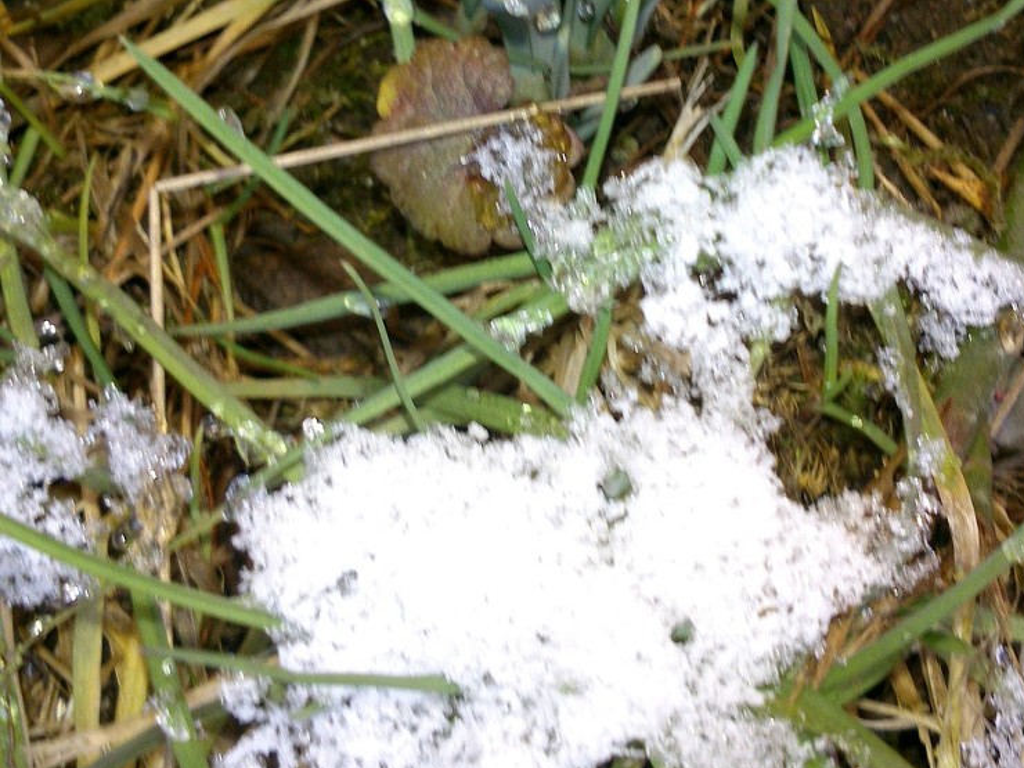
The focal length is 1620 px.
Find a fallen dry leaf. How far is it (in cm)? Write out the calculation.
Position in the image: (455, 157)
Endpoints: (437, 39), (485, 253)
Size in pixels = sqrt((485 - 437)^2 + (253 - 39)^2) = 219 px
True size ≈ 2.5 cm
Distance = focal length * true size / size in pixels = 1620 * 2.5 / 219 = 18.5 cm
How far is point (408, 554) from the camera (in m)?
0.179
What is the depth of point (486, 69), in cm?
18.8
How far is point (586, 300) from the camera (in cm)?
18.5
